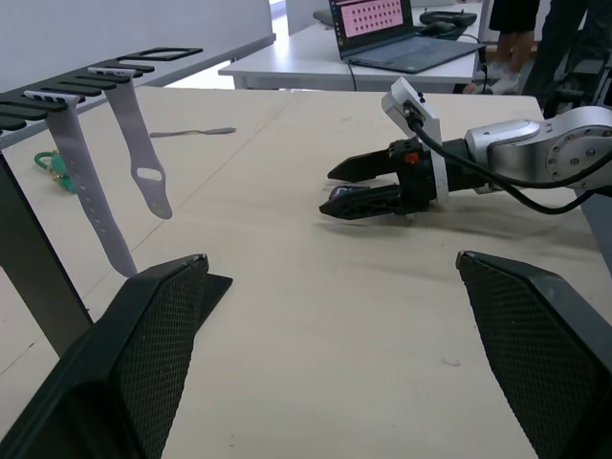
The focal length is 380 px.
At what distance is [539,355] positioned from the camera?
2.71 inches

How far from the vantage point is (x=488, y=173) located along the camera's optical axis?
31.1 centimetres

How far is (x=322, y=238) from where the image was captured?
351mm

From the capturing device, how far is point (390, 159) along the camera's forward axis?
341 mm

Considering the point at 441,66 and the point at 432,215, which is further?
the point at 441,66

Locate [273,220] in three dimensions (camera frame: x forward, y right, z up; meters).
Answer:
(0.383, -0.034, 0.011)

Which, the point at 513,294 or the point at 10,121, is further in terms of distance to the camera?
the point at 10,121

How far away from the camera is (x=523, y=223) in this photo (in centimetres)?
34.5

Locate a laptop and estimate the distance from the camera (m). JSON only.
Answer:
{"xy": [382, 28], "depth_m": 1.213}

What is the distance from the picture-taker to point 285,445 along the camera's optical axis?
0.207 m

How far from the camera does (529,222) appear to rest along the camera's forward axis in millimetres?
344

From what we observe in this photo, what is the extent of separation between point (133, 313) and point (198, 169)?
1.470 ft

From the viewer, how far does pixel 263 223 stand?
1.246 feet

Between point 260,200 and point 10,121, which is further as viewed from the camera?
point 260,200

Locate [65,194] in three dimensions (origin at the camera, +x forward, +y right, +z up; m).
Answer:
(0.458, -0.298, 0.045)

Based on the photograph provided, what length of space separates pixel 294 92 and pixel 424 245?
0.499 meters

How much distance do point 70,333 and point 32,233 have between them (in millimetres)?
60

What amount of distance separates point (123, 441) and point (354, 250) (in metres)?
0.284
